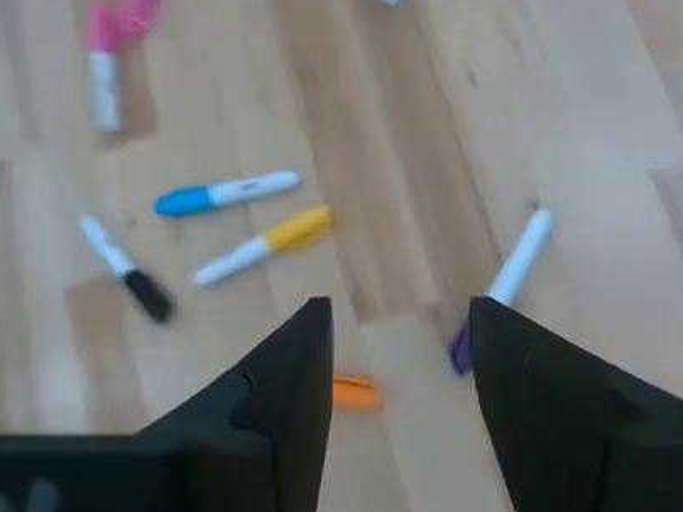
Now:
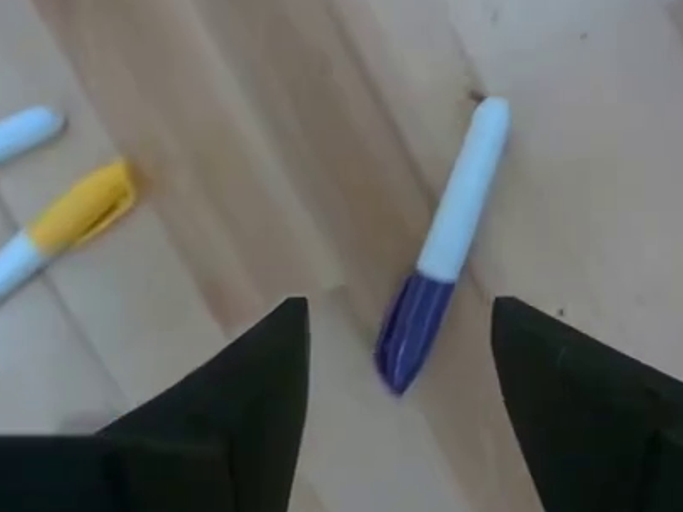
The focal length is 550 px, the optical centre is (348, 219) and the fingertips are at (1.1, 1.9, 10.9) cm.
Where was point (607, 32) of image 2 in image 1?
[613, 182]
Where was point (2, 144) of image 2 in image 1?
[266, 187]
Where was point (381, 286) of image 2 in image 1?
[462, 307]
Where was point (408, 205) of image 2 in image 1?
[486, 261]
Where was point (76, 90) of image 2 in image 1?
[311, 167]
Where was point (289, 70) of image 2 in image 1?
[432, 178]
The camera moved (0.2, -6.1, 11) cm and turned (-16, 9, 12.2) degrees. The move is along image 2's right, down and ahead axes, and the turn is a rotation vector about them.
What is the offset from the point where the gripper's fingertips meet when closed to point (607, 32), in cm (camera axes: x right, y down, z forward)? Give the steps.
Match in image 1: (613, 182)
Lens distortion: small
Without the rotation = (613, 182) rotated by (16, -9, -12.2) degrees = (498, -20)
Disparity in x = 498 - 607 = -109 px
Pixels from centre = 498 - 348 = 150 px
Depth = (focal length * move right - pixels from centre * move ahead) / disparity = (550 * 0.2 - 150 * 11) / (-109) = (110 - 1650) / (-109) = -1540 / (-109) = 14.1 cm
Right of the camera = (x - centre x) * depth / focal length = (607 - 348) * 14.1 / 550 = 6.6 cm
Down from the camera = (y - centre y) * depth / focal length = (32 - 219) * 14.1 / 550 = -4.8 cm
From the fingertips = (right, down, depth) - fingertips = (6.6, -4.8, 14.1) - (1.1, 1.9, 10.9) = (5.5, -6.7, 3.2) cm
Is that point where the fingertips would close? no
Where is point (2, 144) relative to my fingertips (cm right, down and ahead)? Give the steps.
Match in image 1: (266, 187)
Lens distortion: small
Without the rotation = (266, 187) rotated by (16, -9, -12.2) degrees = (145, 53)
Disparity in x = 145 - 2 = 143 px
Pixels from centre = 145 - 348 = -203 px
Depth = (focal length * move right - pixels from centre * move ahead) / disparity = (550 * 0.2 - (-203) * 11) / 143 = (110 - (-2233)) / 143 = 2343 / 143 = 16.4 cm
Right of the camera = (x - centre x) * depth / focal length = (2 - 348) * 16.4 / 550 = -10.3 cm
Down from the camera = (y - centre y) * depth / focal length = (144 - 219) * 16.4 / 550 = -2.2 cm
From the fingertips = (right, down, depth) - fingertips = (-10.3, -2.2, 16.4) - (1.1, 1.9, 10.9) = (-11.4, -4.1, 5.5) cm
Is that point where the fingertips would close? no
